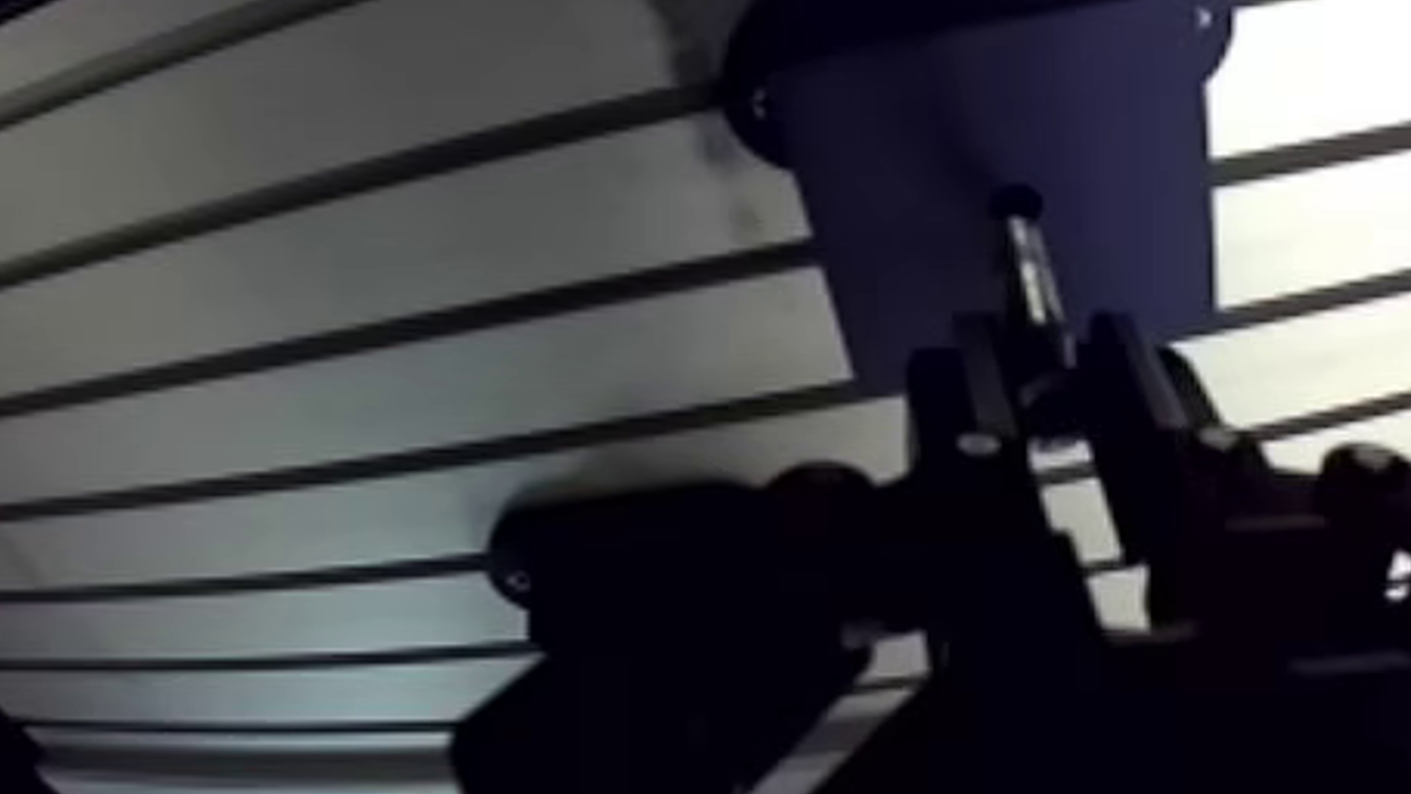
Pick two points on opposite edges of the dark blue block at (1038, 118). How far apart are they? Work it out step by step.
Actual span ≈ 7.6 cm
Edge pixels: (783, 167), (1207, 86)
Span in pixels = sqrt((1207 - 783)^2 + (167 - 86)^2) = 432 px
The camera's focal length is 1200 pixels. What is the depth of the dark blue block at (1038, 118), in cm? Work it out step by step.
Depth = focal length * actual span / span in pixels = 1200 * 7.6 / 432 = 21.1 cm
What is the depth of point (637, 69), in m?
0.274
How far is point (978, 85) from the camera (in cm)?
19.9
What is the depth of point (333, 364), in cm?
32.9
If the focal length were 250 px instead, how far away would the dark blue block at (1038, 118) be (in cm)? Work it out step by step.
Depth = focal length * actual span / span in pixels = 250 * 7.6 / 432 = 4.4 cm
